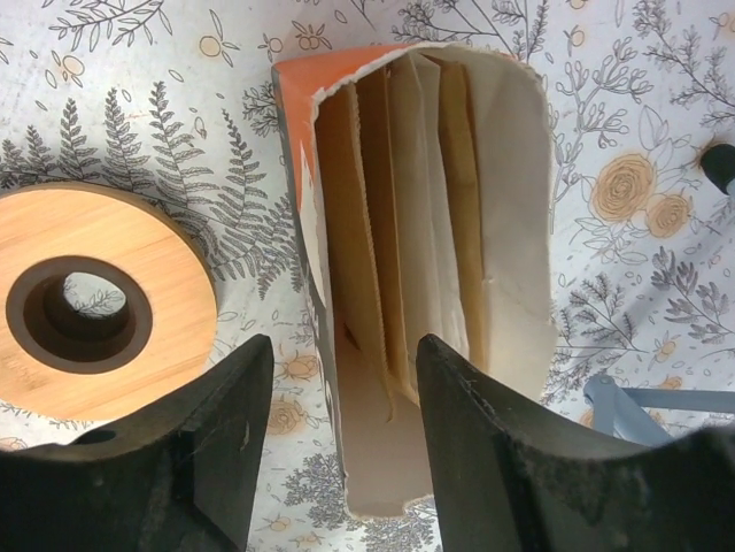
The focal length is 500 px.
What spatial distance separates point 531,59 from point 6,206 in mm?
242

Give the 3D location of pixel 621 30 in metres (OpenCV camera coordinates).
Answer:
(0.124, -0.120, 0.247)

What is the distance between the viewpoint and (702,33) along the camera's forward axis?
0.26 metres

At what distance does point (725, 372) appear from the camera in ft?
1.24

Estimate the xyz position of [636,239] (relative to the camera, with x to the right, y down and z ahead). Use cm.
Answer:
(16.2, -2.2, 30.5)

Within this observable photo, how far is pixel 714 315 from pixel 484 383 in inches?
12.99

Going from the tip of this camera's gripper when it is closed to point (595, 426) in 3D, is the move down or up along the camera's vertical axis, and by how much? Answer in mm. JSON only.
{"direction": "down", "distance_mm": 64}

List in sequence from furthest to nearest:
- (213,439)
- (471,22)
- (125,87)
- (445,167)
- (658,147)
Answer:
1. (658,147)
2. (471,22)
3. (125,87)
4. (445,167)
5. (213,439)

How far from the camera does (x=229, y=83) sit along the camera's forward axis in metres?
0.21

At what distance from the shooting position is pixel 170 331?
0.23 meters

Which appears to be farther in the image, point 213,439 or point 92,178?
point 92,178

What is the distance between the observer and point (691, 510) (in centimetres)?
3.6

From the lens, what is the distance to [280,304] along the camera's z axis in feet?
0.88

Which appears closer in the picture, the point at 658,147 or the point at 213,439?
the point at 213,439

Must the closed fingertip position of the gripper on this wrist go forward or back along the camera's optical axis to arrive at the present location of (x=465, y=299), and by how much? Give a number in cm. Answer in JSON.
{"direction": "forward", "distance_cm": 2.2}

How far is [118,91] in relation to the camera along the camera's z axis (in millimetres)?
207

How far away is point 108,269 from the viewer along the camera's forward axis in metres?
0.21

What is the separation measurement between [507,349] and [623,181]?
17.4 centimetres

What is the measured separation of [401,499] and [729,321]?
31.2cm

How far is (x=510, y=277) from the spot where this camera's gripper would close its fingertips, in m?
0.06

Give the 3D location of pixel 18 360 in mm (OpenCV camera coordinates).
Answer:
(-161, 39, 220)

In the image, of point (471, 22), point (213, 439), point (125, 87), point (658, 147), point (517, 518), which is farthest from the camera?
point (658, 147)

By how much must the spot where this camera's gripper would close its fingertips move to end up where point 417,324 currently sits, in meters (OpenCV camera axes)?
(0.024, -0.003, 0.026)

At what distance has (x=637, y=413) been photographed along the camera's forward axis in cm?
29.0

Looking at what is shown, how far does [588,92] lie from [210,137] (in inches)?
7.44

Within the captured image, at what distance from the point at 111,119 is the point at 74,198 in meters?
0.04

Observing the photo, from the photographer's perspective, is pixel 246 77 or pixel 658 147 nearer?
pixel 246 77
